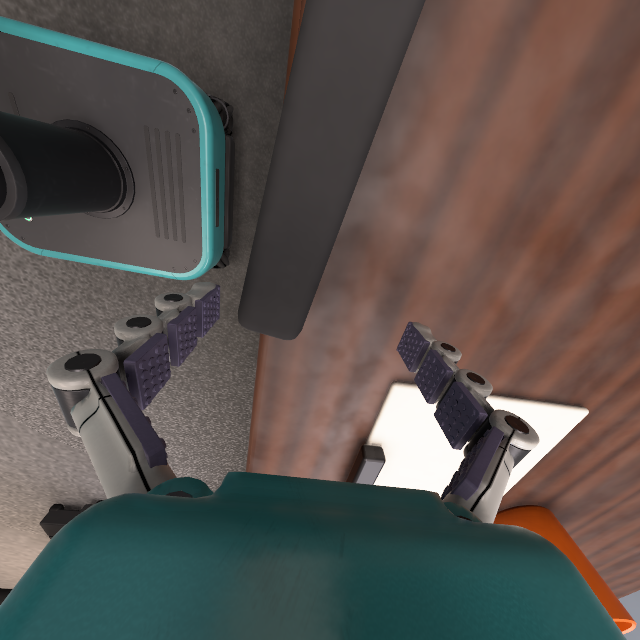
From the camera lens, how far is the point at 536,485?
0.318 metres

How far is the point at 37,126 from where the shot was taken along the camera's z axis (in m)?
0.413

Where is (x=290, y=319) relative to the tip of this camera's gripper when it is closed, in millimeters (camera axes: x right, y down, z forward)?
(-16, 0, 3)

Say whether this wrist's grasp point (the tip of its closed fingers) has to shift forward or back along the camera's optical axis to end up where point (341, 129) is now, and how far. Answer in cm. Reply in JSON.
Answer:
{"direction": "back", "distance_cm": 4.2}

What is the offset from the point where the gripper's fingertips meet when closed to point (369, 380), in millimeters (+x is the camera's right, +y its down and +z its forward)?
(49, 57, 75)

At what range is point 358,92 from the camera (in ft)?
0.333

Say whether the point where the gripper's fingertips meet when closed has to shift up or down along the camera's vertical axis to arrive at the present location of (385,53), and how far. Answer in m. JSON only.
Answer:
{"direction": "up", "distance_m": 0.107}

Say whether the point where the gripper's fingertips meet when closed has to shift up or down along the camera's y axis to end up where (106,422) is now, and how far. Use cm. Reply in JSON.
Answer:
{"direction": "down", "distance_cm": 2.6}

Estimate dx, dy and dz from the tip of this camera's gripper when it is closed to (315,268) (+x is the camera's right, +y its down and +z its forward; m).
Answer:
(0.000, -0.030, -0.011)

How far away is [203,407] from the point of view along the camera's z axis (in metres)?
1.272

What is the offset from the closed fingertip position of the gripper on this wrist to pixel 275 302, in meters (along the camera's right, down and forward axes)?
(-0.024, -0.011, -0.003)

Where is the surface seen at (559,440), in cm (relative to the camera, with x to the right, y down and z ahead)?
(26.1, 13.1, 26.1)

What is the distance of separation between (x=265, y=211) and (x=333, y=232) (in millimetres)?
37

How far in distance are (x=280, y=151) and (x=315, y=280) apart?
0.065m

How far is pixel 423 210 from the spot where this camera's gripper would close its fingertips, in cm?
10.0

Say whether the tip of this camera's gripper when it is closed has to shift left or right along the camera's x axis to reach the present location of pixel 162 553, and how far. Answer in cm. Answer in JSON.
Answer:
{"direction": "left", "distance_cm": 1.7}

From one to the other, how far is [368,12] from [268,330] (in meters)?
0.150

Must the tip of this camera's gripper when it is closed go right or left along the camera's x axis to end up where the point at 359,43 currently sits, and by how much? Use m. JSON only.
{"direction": "right", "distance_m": 0.019}

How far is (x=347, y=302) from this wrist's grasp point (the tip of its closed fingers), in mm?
46

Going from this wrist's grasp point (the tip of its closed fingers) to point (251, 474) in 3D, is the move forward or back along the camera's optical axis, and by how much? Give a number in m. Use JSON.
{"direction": "back", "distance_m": 0.105}
